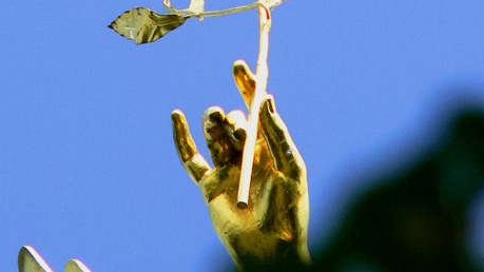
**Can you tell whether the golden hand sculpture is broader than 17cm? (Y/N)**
N

